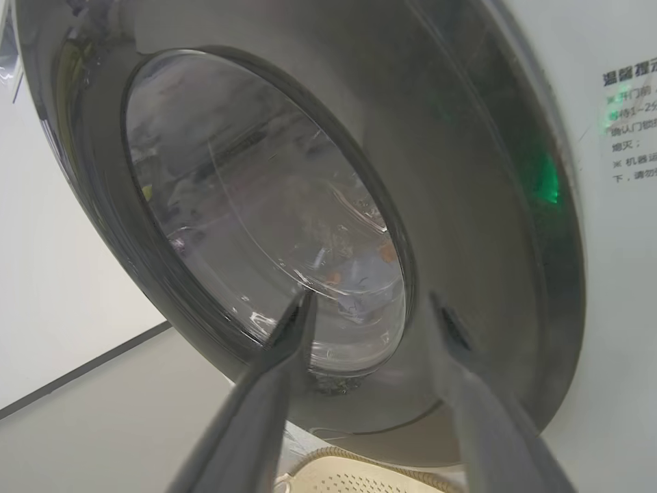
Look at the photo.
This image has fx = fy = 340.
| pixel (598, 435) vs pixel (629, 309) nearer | pixel (629, 309) |
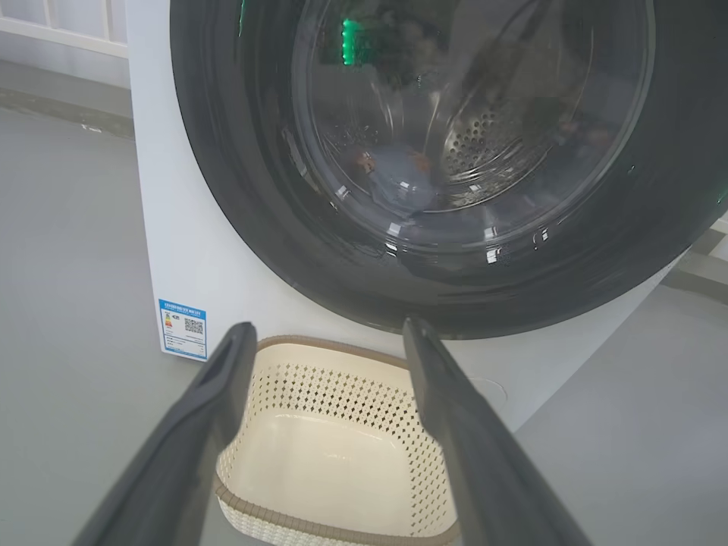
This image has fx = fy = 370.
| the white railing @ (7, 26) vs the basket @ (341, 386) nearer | the basket |
